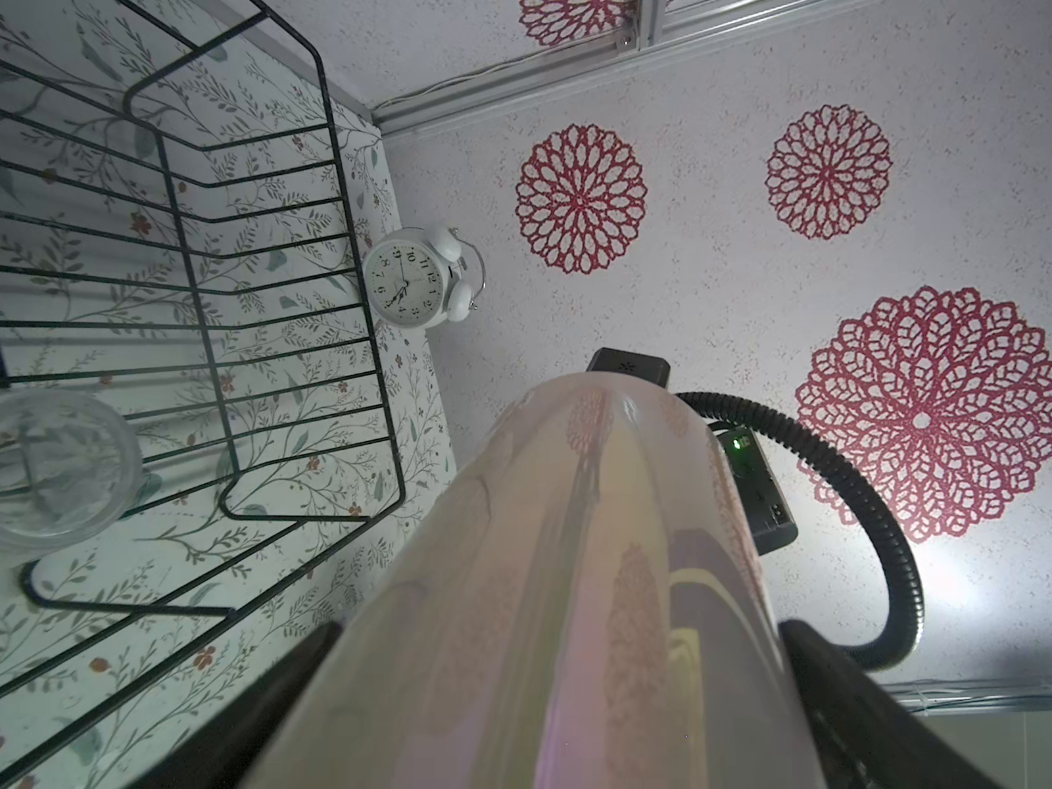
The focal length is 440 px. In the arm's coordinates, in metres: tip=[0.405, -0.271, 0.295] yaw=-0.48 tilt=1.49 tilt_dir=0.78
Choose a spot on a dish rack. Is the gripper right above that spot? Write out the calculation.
Dish rack: at (171, 157)
Where the gripper would land: left of the picture
Gap right in the picture ≈ -0.060 m (measured parallel to the ground, though from here the point appears right of the landing spot)
Gap up in the picture ≈ 0.326 m
Picture right, in the arm's axes = (cos(yaw), sin(yaw)) = (cos(-0.48), sin(-0.48)) = (0.887, -0.462)
Picture up, in the arm's axes = (-sin(yaw), cos(yaw)) = (0.462, 0.887)
Move = gap right * picture right + gap up * picture up = -0.060 * (0.887, -0.462) + 0.326 * (0.462, 0.887) = (0.097, 0.317) m
Target = tip + move = (0.405, -0.271) + (0.097, 0.317) = (0.502, 0.046) m
Length of the move = sqrt(0.097^2 + 0.317^2) = 0.332 m
Lined up (within 0.02 m)? 0.332 >= 0.02, so no
